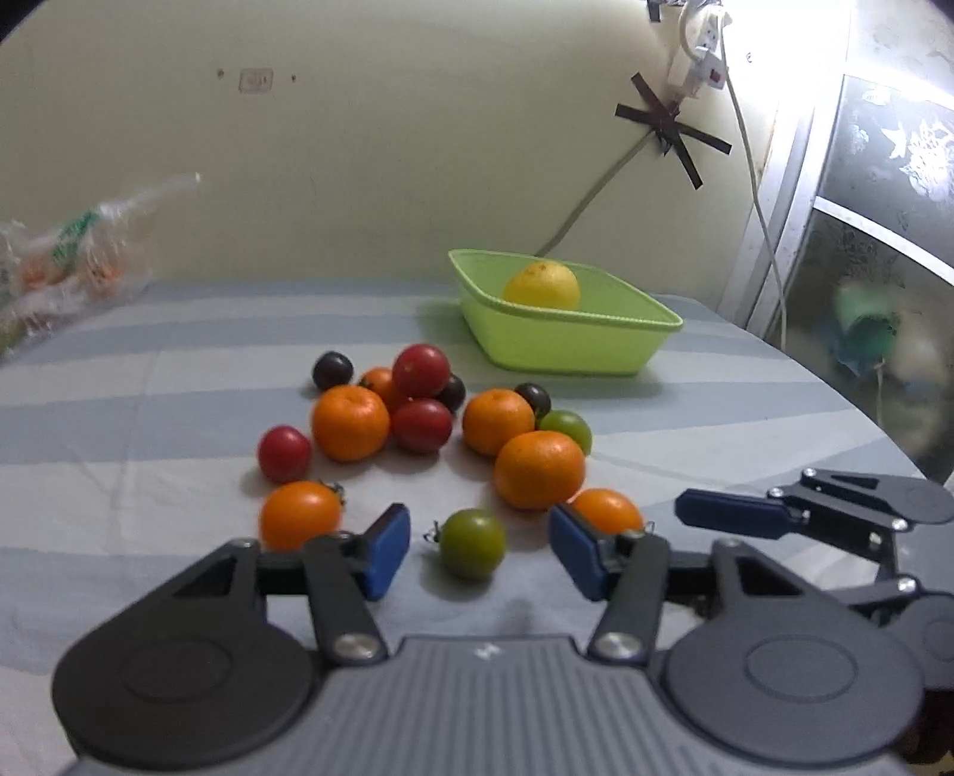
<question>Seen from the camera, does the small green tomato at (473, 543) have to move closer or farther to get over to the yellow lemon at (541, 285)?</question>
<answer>Farther</answer>
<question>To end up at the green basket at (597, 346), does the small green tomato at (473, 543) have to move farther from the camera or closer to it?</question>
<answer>Farther</answer>
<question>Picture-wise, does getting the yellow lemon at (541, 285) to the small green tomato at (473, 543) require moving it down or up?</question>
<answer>Down</answer>
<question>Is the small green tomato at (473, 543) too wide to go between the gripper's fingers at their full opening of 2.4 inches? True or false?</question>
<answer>False</answer>
